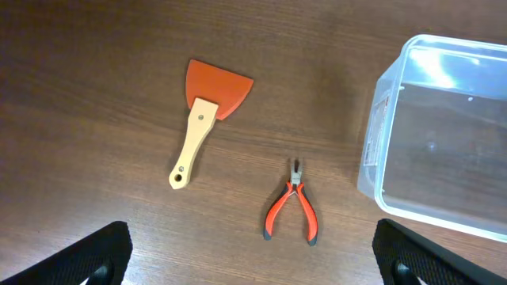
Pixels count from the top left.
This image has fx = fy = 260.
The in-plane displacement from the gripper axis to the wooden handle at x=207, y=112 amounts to 6.4 cm to the left and 4.6 cm down.
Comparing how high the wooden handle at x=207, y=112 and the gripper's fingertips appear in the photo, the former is higher.
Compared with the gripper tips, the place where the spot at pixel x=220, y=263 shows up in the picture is lower.
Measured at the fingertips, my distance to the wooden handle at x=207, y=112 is 28.0 cm.
